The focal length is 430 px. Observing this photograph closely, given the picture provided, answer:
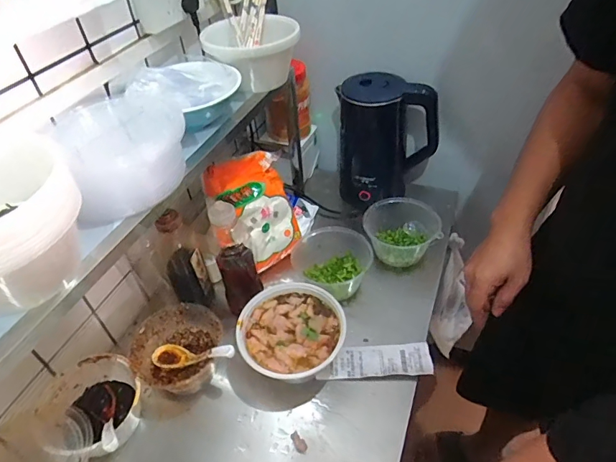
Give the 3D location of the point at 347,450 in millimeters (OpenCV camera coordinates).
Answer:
(57, 319, 626)

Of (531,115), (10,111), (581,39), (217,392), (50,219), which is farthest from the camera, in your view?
(531,115)

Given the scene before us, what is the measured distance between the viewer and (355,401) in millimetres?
673

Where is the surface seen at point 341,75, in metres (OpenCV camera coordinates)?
(0.103, -0.479, 1.329)

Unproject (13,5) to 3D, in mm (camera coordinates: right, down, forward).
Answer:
(-331, -254, 485)

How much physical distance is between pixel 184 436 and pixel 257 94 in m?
0.568

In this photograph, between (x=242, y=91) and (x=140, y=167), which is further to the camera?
(x=242, y=91)

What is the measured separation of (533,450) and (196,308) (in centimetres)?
51.6

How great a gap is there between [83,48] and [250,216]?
14.47 inches

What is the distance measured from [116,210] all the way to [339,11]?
0.780 meters

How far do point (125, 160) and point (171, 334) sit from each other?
13.54 inches

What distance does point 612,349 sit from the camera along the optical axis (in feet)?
3.029

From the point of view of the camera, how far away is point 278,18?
0.805 metres

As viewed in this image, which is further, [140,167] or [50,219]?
[140,167]

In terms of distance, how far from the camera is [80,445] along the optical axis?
57.3cm

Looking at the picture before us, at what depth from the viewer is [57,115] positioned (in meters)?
0.575

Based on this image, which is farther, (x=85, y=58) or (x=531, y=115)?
(x=531, y=115)

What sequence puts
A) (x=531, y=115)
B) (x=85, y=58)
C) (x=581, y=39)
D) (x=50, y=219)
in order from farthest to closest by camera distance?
(x=531, y=115) → (x=581, y=39) → (x=85, y=58) → (x=50, y=219)

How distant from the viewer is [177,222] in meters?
0.681

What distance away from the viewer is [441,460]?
140.3 cm

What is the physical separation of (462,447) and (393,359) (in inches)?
35.14

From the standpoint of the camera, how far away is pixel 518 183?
677 millimetres

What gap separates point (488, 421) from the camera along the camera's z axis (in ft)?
4.365
